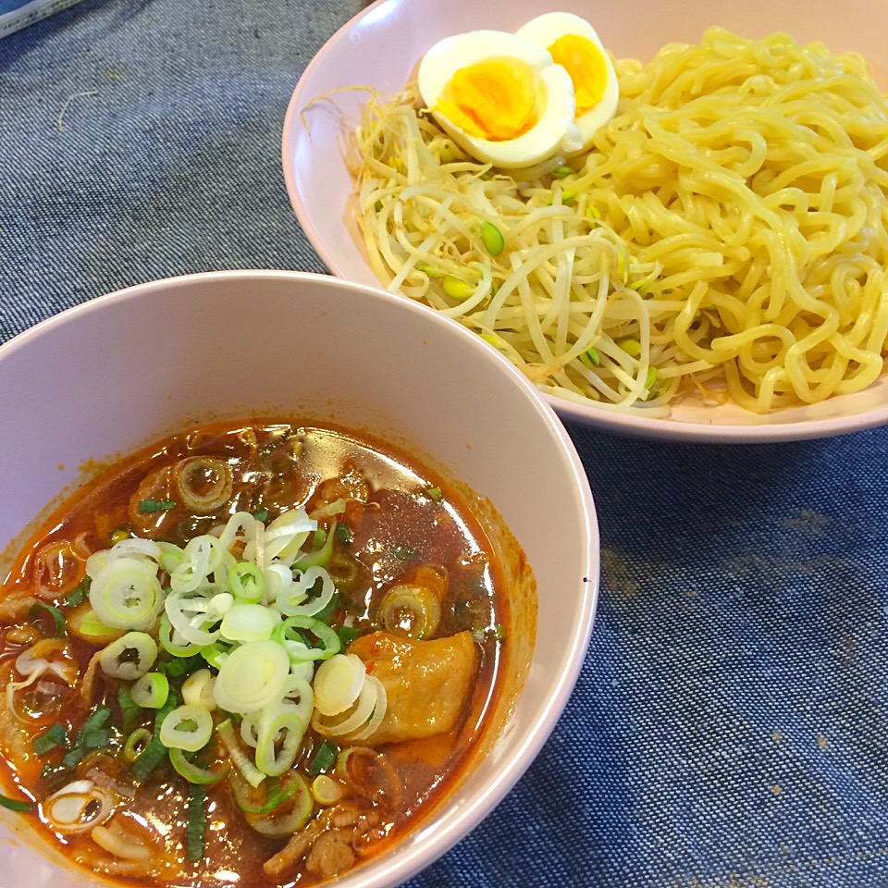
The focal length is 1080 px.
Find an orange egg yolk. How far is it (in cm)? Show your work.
Pixel: (492, 99)
Edges: (436, 104), (536, 95)
Span in pixels = √((536 − 436)² + (104 − 95)²) = 100 px
Physical span ≈ 3.4 cm
Distance = focal length × physical span / span in pixels = 1080 × 3.4 / 100 = 36.7 cm
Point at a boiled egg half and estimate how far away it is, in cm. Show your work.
Pixel: (500, 97)
Edges: (426, 55), (580, 143)
Span in pixels = √((580 − 426)² + (143 − 55)²) = 177 px
Physical span ≈ 5.9 cm
Distance = focal length × physical span / span in pixels = 1080 × 5.9 / 177 = 36.0 cm
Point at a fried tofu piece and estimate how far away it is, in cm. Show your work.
Pixel: (418, 682)
Edges: (362, 743), (467, 632)
Span in pixels = √((467 − 362)² + (743 − 632)²) = 153 px
Physical span ≈ 3.4 cm
Distance = focal length × physical span / span in pixels = 1080 × 3.4 / 153 = 24.0 cm
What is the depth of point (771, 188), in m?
0.335
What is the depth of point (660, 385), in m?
0.326
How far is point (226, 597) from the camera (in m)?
0.227
